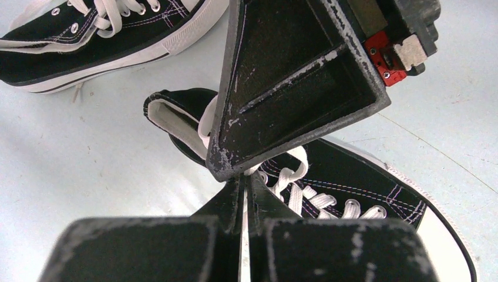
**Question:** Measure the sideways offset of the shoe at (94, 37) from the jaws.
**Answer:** Left by 5.4 in

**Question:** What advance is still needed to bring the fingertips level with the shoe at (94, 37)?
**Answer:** 5.2 in

